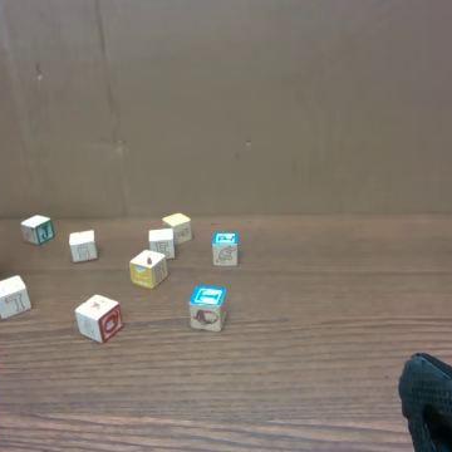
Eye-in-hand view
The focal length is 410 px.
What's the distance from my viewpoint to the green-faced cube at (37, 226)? 56.7 cm
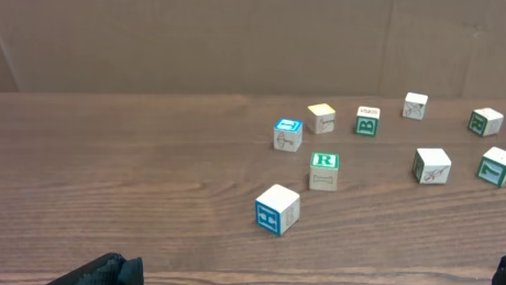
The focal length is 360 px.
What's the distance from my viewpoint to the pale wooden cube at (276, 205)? 32.2 cm
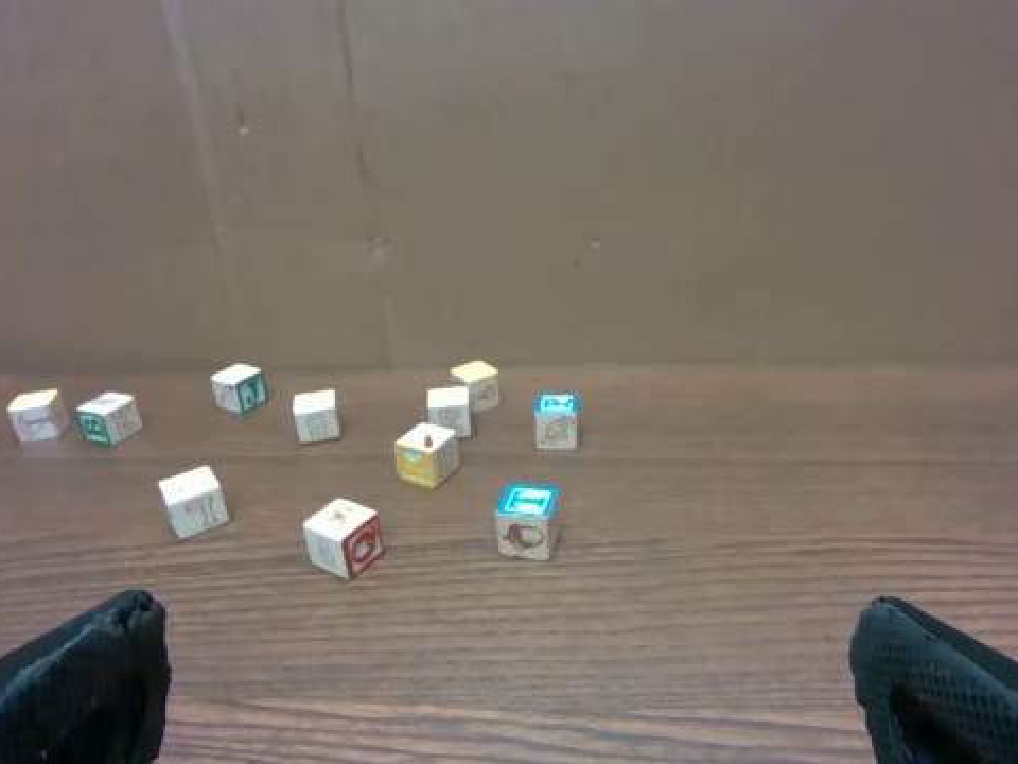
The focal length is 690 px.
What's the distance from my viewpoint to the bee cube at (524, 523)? 38.4 cm
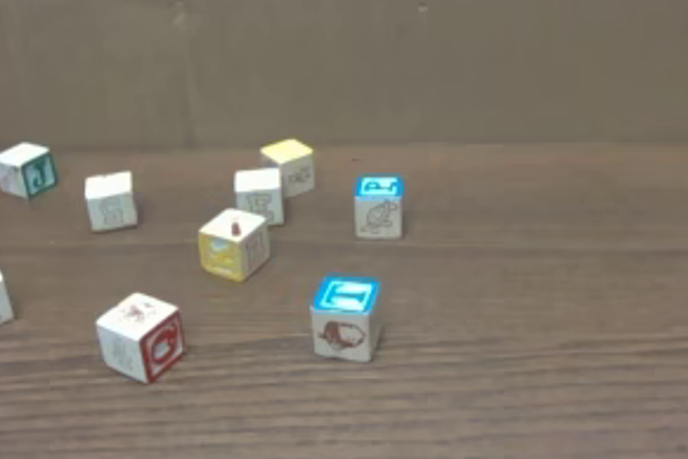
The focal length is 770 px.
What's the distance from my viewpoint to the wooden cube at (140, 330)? 37.7 cm
